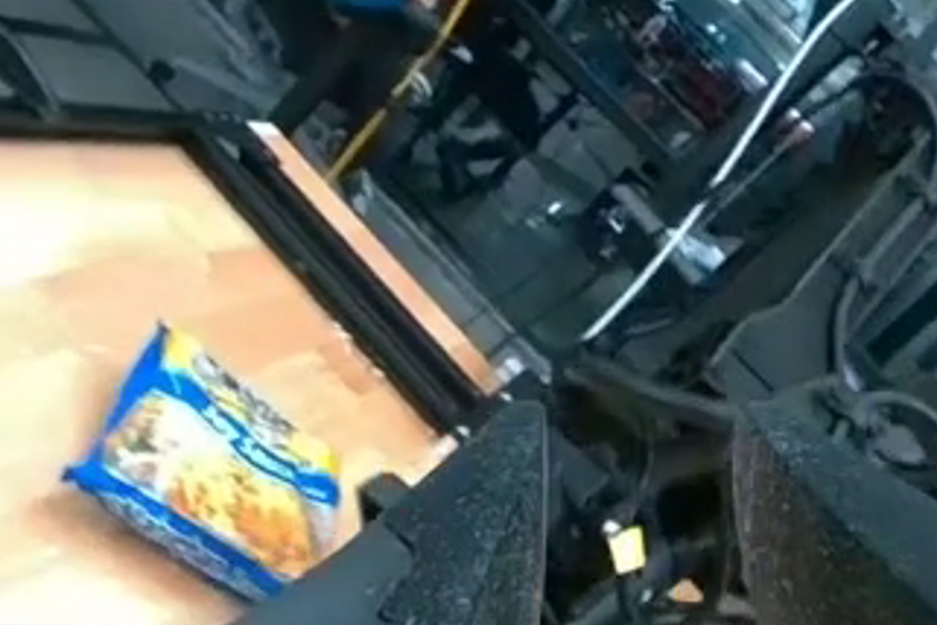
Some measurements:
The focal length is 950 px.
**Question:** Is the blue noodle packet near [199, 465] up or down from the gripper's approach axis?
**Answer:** down

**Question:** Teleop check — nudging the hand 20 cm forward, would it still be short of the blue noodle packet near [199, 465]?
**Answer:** yes

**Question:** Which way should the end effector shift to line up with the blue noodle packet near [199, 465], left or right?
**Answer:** left

